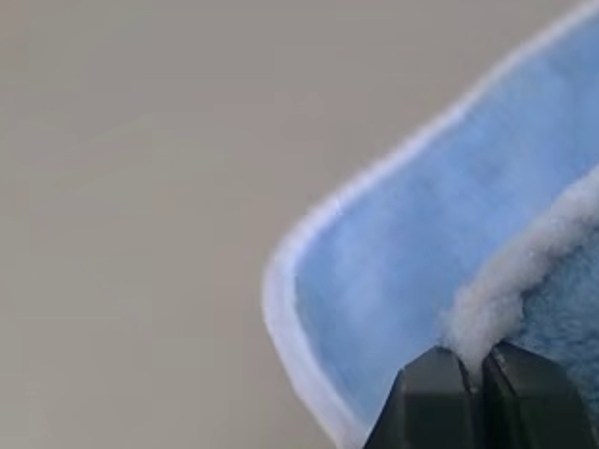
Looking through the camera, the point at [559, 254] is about 4.0 in away.
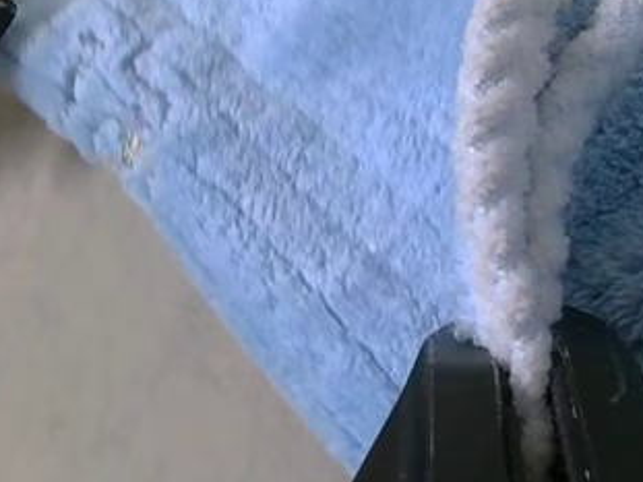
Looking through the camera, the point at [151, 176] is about 6.5 in away.
